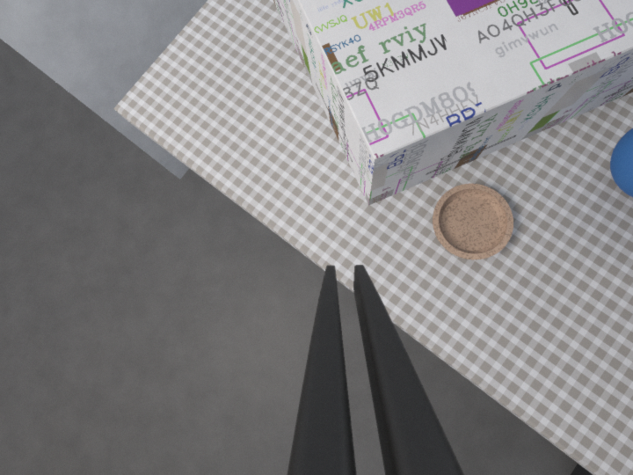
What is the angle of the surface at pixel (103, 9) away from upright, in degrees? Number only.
0

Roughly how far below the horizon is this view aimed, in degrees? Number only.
78

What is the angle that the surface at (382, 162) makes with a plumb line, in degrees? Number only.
0

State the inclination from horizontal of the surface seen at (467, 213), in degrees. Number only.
0

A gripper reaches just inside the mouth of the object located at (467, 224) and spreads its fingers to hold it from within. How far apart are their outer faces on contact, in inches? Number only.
2

